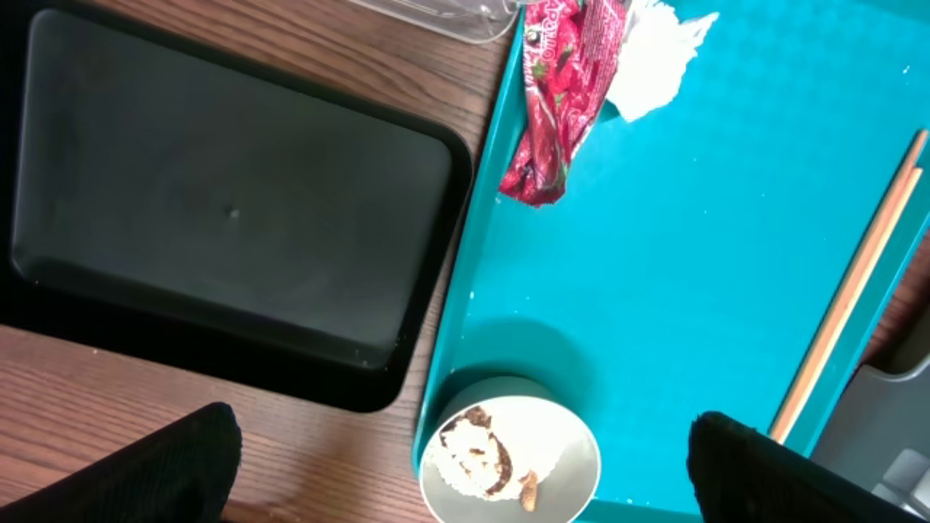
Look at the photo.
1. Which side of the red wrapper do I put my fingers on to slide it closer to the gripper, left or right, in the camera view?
right
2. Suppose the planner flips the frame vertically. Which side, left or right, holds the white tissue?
right
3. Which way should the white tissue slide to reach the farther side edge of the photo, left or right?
left
